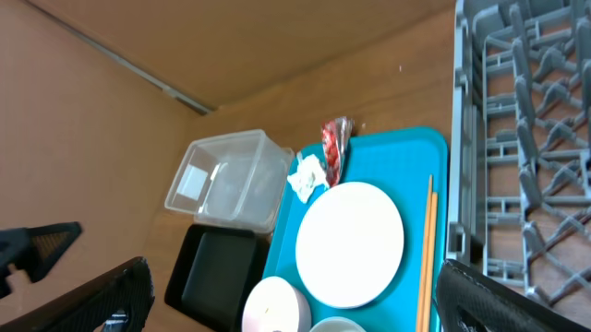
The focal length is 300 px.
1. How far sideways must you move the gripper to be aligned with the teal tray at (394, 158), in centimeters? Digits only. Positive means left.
-15.9
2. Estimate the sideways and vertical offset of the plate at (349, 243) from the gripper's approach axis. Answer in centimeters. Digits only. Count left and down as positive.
-8.5, 23.0
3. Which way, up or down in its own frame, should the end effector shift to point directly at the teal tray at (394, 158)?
down
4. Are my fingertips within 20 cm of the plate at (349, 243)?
No.
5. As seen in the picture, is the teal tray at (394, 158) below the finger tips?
No.
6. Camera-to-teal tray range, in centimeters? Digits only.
47.5
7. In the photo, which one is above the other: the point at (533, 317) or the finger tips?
The finger tips.
